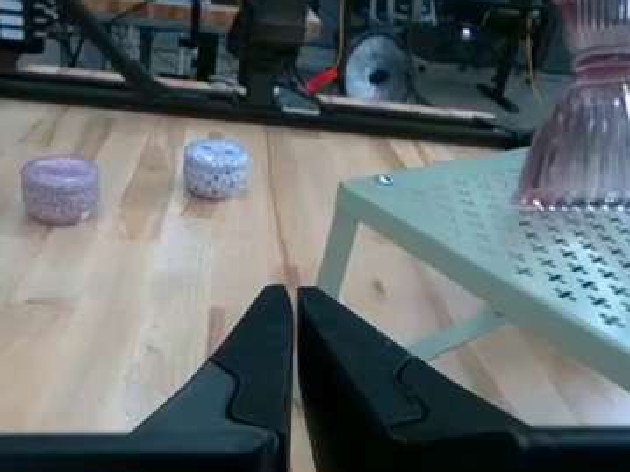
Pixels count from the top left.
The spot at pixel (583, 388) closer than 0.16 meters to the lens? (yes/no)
no

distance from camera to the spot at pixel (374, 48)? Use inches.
138.8 inches

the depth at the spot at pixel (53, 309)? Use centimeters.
35.4 centimeters

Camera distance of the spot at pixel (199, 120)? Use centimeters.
72.9 centimeters

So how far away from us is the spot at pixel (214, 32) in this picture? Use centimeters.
168.7 centimeters

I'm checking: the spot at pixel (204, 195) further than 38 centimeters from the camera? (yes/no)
yes

